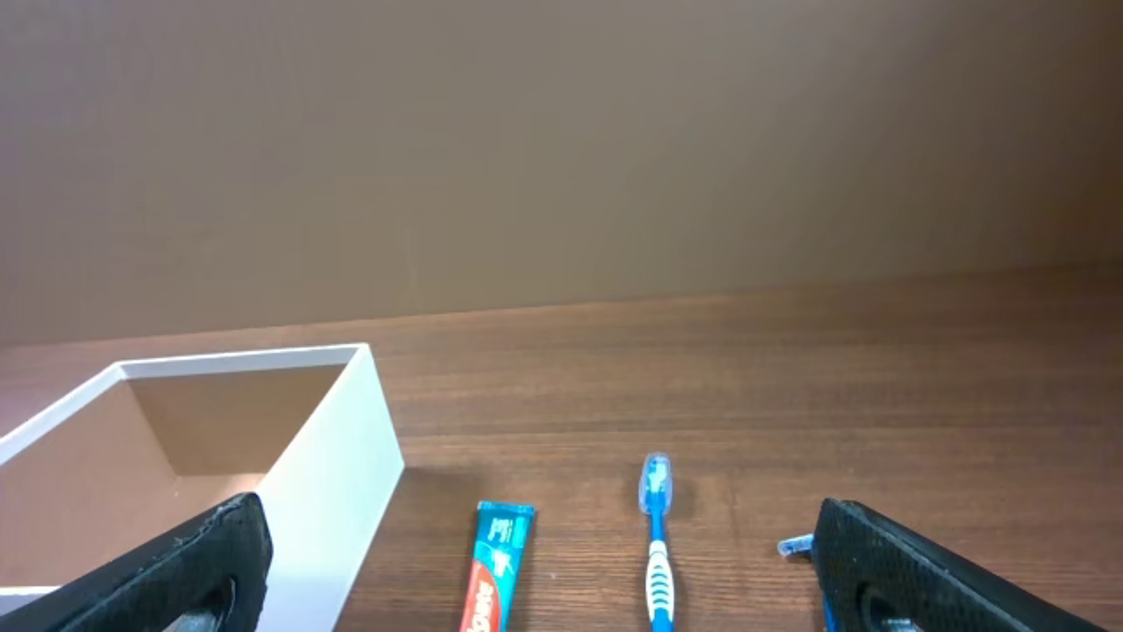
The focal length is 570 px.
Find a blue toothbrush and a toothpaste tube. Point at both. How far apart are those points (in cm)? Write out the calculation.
Blue toothbrush: pixel (657, 466), depth ≈ 34.4 cm
Toothpaste tube: pixel (504, 518), depth ≈ 33.6 cm
Offset in the image plane ≈ 9.6 cm
Depth offset = 34.4 − 33.6 = 0.8 cm
Straight-line distance = √(offset in the image plane² + depth offset²) = √(9.6² + 0.8²) = 9.6 cm
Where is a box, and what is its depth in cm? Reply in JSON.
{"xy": [185, 430], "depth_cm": 39.9}
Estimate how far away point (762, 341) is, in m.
0.507
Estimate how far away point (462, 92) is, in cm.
53.7
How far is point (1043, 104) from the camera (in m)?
0.506
